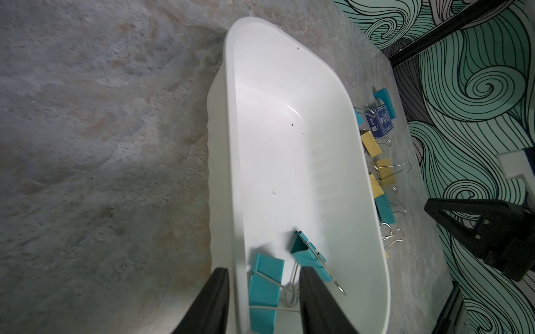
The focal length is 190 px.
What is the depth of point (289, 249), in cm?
18.9
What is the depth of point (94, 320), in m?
0.100
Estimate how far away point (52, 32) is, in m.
0.116
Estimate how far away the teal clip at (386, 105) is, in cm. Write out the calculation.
Actual size ≈ 7.6 cm
Endpoints: (379, 90), (393, 118)
Size in the image = √((393 − 379)² + (118 − 90)²) = 31 px
Distance from the camera = focal length × actual size ÷ size in the image = 190 × 7.6 ÷ 31 = 46.6 cm
